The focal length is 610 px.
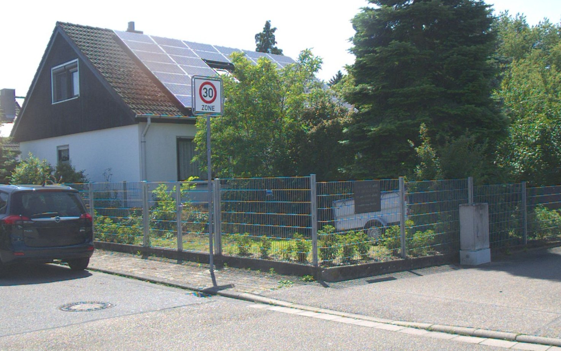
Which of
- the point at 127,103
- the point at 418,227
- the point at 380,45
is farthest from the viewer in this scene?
the point at 127,103

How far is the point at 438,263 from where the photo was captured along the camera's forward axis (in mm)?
11909

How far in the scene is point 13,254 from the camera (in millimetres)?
10689

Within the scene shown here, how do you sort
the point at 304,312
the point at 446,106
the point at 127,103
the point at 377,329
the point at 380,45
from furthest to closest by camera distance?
1. the point at 127,103
2. the point at 380,45
3. the point at 446,106
4. the point at 304,312
5. the point at 377,329

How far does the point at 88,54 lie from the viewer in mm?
21243

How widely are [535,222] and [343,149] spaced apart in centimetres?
535

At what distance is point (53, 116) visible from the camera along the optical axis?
77.5 ft

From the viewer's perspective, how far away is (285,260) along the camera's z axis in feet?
35.2

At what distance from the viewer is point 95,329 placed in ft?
22.8

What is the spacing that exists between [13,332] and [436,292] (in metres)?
5.53

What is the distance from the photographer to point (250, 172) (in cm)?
1771

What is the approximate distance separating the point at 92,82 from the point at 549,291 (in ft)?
55.2

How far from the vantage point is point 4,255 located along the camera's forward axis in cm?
1070

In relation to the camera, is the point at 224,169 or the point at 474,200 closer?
the point at 474,200

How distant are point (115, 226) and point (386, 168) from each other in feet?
23.5

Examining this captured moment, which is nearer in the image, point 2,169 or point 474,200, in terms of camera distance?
point 474,200

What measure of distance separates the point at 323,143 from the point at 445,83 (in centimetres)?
380

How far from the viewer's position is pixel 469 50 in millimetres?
15364

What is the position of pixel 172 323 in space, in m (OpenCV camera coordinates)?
(-1.27, 1.66, 7.17)

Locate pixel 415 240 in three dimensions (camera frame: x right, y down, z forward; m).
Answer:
(2.58, 1.17, 11.81)

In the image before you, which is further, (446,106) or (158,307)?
(446,106)

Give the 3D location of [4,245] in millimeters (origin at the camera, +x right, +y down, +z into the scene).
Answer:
(-4905, 1188, 10761)

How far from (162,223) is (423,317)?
1133 centimetres
